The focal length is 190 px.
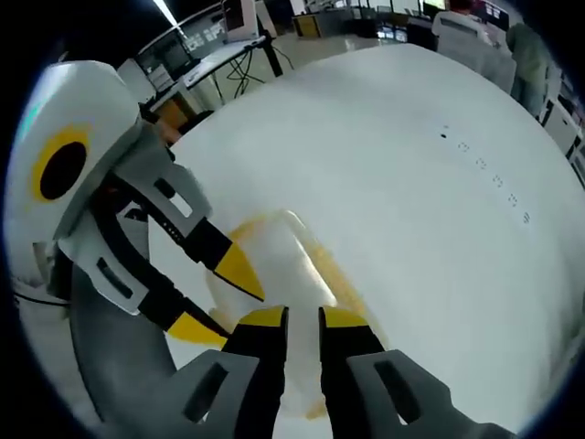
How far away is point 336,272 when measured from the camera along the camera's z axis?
0.689 feet

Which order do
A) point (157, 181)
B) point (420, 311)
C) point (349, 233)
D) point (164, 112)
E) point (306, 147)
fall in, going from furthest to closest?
point (164, 112) → point (306, 147) → point (349, 233) → point (420, 311) → point (157, 181)

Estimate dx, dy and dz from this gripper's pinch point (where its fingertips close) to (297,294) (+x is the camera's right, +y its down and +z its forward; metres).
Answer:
(-0.015, 0.026, 0.083)

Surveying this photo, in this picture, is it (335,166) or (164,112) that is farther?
(164,112)

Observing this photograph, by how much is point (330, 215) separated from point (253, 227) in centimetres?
10.5

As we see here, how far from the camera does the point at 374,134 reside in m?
0.280

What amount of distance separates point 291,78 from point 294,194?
43.2cm

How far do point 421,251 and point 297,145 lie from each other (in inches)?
9.76

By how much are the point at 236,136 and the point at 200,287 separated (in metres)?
0.310

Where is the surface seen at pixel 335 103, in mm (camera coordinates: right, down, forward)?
(72, -245, 343)

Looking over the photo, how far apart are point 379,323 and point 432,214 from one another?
147 millimetres

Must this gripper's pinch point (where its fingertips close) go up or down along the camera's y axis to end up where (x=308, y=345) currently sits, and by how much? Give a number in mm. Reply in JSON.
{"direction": "down", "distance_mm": 79}

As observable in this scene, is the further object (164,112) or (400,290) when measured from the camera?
(164,112)

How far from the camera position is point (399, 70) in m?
0.371

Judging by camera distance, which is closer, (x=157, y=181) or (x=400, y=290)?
(x=157, y=181)

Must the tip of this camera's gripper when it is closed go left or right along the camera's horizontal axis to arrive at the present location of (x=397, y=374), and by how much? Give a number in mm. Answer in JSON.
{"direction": "right", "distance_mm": 22}

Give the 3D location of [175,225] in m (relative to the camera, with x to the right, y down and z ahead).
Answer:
(-0.067, 0.002, 0.088)

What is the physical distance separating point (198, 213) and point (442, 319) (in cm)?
24.8

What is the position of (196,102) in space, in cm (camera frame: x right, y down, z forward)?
(-112.9, -129.3, 157.9)

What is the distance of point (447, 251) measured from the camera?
181mm

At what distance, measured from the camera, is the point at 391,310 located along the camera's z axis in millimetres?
175

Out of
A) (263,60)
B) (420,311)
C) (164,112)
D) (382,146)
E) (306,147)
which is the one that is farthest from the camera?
(263,60)

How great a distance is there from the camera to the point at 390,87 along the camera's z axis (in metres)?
0.337

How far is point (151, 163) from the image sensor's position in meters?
0.073

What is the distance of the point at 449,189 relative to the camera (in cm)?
21.0

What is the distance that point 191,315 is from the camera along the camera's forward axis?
0.094m

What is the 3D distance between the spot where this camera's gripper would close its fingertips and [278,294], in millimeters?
100
